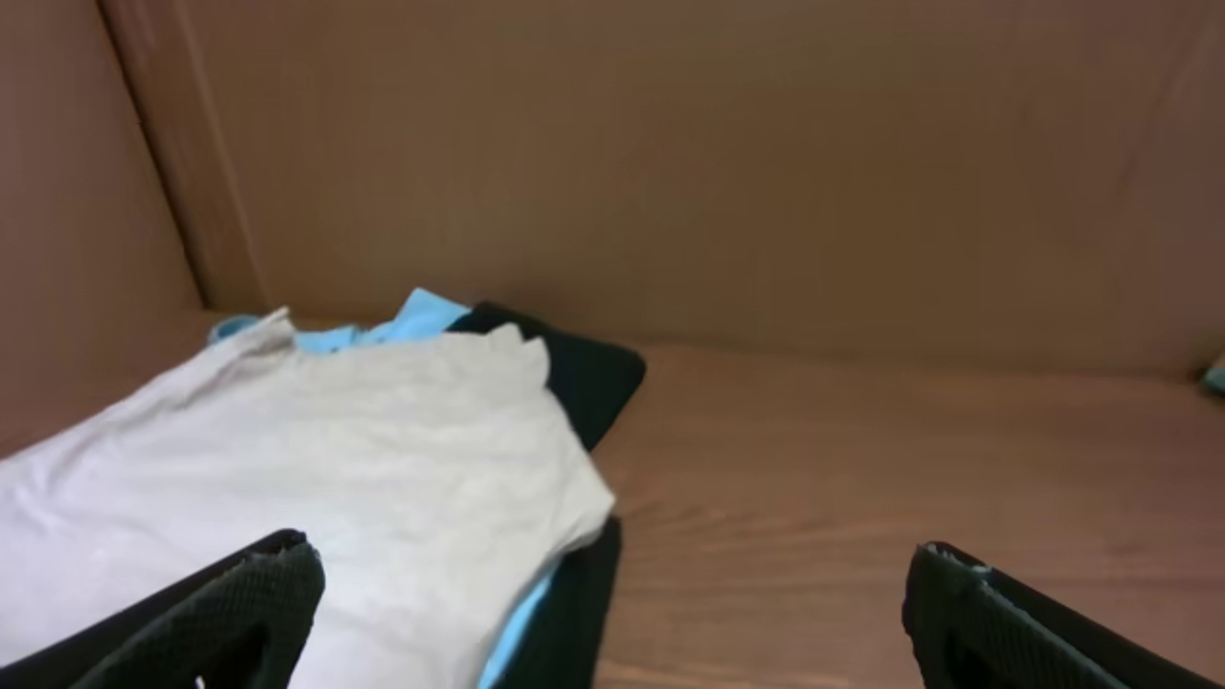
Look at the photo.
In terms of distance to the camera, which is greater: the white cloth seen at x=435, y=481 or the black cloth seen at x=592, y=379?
The black cloth is the more distant one.
